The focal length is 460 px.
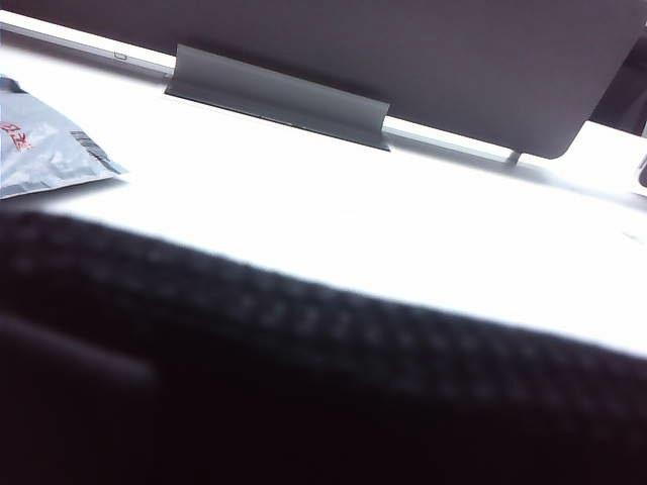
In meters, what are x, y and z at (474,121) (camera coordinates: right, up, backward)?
(0.284, 0.244, -0.918)

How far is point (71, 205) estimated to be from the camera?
1.424ft

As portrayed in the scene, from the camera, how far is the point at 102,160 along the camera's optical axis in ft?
1.598

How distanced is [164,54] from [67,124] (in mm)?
373

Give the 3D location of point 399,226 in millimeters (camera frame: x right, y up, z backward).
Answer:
(88, 22, -593)

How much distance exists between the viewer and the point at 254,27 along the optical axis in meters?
0.793

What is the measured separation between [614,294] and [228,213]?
50.5 cm

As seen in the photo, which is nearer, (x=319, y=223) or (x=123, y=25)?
(x=319, y=223)

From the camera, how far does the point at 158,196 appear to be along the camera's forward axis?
0.489m

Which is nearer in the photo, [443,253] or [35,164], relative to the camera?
[35,164]

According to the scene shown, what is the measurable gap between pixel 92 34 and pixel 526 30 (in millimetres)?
754

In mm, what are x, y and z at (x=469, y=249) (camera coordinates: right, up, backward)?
(179, -7, -597)

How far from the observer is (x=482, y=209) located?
2.386ft

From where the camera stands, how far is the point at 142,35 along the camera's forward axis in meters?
0.798

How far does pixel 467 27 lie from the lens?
803mm

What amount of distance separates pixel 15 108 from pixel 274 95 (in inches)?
17.04

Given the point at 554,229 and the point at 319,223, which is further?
the point at 554,229

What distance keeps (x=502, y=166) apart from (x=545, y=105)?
14.0 centimetres

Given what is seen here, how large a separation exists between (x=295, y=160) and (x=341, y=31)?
0.919 feet

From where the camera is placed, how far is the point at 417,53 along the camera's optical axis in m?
0.828

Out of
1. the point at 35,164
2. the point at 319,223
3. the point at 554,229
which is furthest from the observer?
the point at 554,229

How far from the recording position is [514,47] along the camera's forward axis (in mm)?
829

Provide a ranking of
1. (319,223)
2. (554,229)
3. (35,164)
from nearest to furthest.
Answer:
(35,164) < (319,223) < (554,229)
